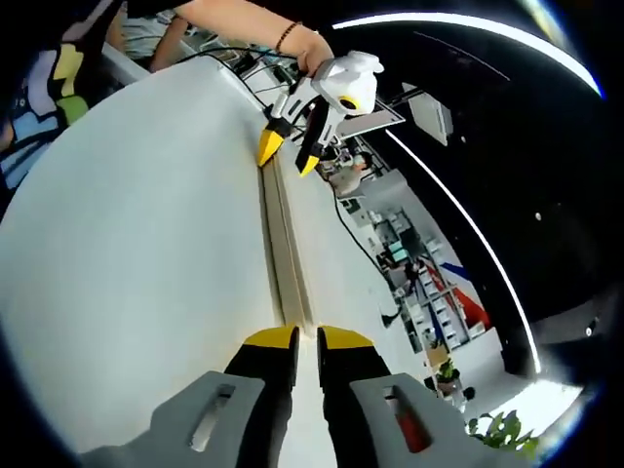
Question: Range to the spot at (x=340, y=347)? Reply in plain English.
Answer: Around 8.1 cm.

Question: How far away does the spot at (x=212, y=272) sit from the point where this was shot? Reply in plain English.
Answer: It's roughly 11.1 cm from the lens.

Question: Please determine how far apart the spot at (x=236, y=139) and the spot at (x=198, y=92) are. Reply in plain English.
Answer: About 9.0 cm, straight-line.

Question: Answer this for the image: the spot at (x=198, y=92) closer to the camera than the spot at (x=455, y=110)?
Answer: Yes

Question: Which is closer to the camera if you compare the spot at (x=236, y=139) and the spot at (x=208, y=313)? Reply in plain English.
Answer: The spot at (x=208, y=313) is nearer.

Question: Camera distance of the spot at (x=467, y=305)? Reply in plain English.
Answer: 347.3 cm or so.

